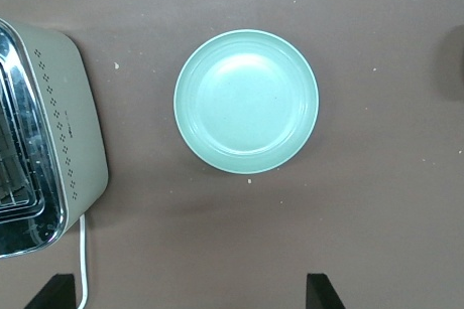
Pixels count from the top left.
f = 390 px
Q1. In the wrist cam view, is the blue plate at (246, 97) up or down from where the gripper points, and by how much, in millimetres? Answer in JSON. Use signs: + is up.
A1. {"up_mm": 80}

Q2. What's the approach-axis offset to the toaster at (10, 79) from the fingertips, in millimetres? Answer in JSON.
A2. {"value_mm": 218}

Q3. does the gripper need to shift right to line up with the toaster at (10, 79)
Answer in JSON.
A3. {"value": false}

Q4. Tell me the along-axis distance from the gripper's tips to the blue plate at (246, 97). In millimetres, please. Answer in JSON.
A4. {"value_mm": 395}

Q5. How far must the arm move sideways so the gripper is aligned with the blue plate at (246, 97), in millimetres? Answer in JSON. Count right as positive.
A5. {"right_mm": 51}

